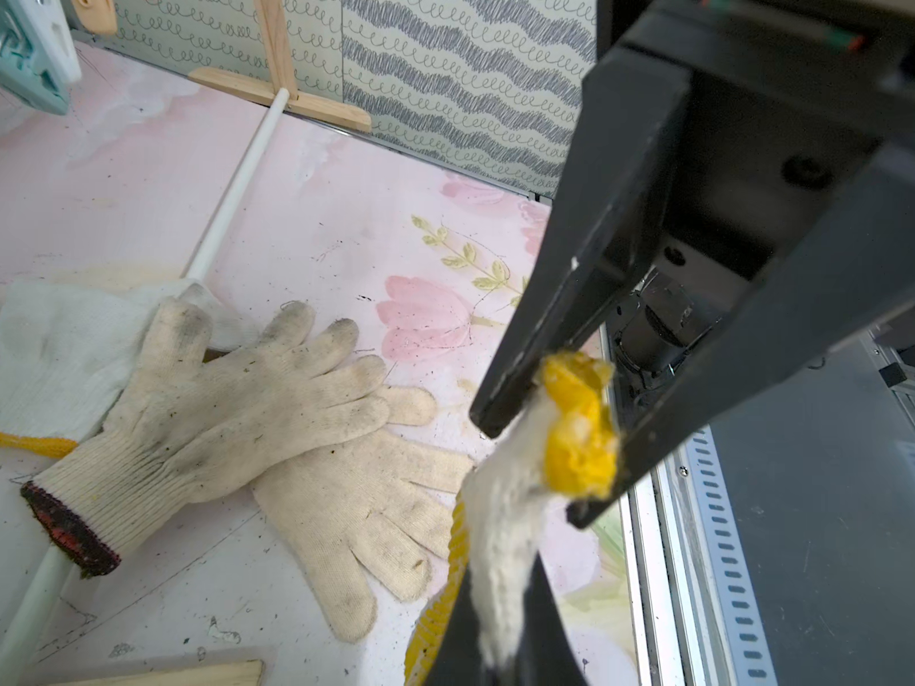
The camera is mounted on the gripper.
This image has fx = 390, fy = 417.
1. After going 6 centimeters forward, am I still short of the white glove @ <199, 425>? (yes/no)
Yes.
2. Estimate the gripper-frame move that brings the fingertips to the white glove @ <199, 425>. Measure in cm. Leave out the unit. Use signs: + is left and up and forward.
[20.9, -8.4, 14.8]
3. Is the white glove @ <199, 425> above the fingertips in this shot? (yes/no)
Yes.
